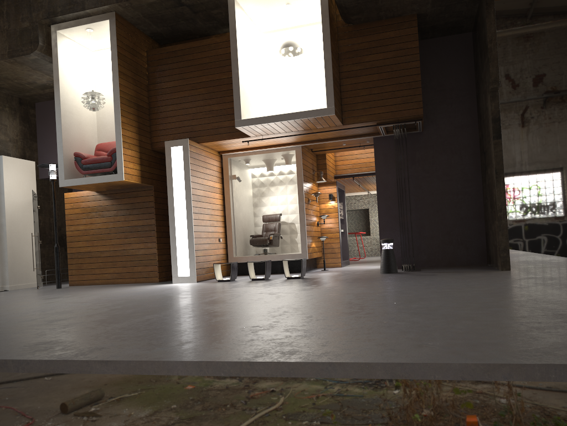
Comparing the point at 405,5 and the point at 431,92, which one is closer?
the point at 405,5

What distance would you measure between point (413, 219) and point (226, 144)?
15.0ft

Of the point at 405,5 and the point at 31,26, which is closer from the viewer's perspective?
the point at 405,5

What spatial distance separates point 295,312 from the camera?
196 inches

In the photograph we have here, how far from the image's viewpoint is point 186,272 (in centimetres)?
1051

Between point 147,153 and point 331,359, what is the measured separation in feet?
30.4

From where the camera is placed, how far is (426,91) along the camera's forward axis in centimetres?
1096

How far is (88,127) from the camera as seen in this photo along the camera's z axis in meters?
11.4

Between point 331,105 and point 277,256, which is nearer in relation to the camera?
point 331,105

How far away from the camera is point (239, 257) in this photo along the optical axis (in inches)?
474

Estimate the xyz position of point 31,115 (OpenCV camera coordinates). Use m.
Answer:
(-6.99, -3.39, 13.59)

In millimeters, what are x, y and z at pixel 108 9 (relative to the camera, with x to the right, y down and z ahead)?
(-3608, -4698, 10129)

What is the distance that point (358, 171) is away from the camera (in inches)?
565

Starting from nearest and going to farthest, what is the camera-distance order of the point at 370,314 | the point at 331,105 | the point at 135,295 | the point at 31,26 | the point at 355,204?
the point at 370,314 < the point at 135,295 < the point at 331,105 < the point at 31,26 < the point at 355,204

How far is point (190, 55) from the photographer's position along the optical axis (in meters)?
11.0

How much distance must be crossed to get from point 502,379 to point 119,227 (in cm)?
1031

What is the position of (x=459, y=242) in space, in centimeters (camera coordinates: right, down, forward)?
(387, 10, 1077)

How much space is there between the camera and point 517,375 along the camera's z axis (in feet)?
8.32

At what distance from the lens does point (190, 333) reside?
4.08 m

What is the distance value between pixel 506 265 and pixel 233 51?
6551 mm

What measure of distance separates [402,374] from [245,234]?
34.2 ft

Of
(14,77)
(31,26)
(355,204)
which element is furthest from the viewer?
(355,204)

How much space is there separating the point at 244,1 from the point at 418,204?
5649mm
